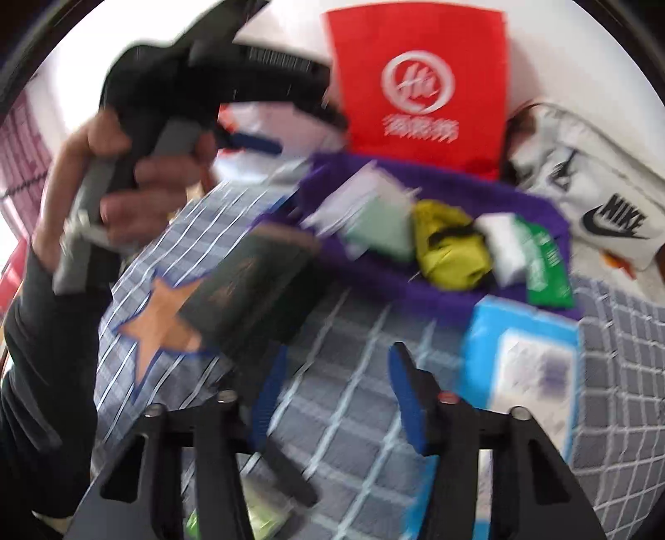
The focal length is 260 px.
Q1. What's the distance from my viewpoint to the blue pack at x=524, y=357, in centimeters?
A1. 12.1

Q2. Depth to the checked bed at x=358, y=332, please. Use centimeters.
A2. 21.7

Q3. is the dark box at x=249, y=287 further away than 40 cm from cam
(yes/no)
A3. No.

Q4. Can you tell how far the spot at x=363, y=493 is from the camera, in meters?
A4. 0.133

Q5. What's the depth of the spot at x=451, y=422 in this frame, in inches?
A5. 2.4

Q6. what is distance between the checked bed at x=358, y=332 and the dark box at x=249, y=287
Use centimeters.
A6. 9.8

